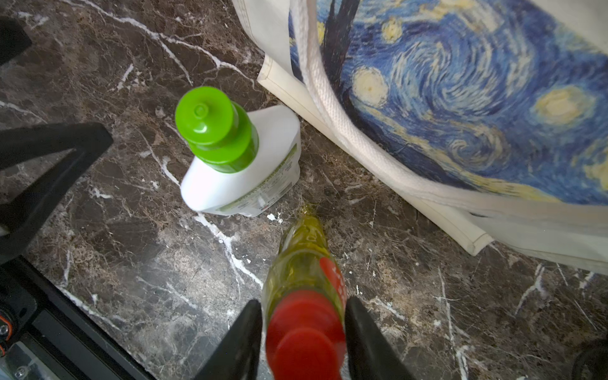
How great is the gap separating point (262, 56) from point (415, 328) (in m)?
0.390

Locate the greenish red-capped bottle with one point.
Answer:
[302, 263]

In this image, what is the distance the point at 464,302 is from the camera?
26.4 cm

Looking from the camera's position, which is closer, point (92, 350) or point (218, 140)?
point (218, 140)

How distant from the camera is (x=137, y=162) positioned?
279 mm

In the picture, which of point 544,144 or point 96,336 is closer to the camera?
point 544,144

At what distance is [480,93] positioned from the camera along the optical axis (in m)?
0.120

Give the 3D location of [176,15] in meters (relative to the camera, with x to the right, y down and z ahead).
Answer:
(-0.184, -0.234, 0.308)

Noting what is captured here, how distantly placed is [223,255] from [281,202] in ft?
0.314

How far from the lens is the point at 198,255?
0.266 m

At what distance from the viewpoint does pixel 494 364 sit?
0.838 feet

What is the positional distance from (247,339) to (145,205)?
0.272 meters

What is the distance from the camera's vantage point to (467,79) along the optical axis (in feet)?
0.393

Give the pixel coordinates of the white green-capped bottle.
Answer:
(243, 171)

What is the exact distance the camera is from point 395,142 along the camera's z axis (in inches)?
7.27

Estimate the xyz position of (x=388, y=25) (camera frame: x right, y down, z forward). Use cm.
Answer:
(5.0, -9.0, 12.5)

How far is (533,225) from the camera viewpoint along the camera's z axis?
15.3cm

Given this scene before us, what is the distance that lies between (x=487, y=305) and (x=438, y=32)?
0.306 meters

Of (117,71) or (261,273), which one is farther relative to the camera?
(117,71)
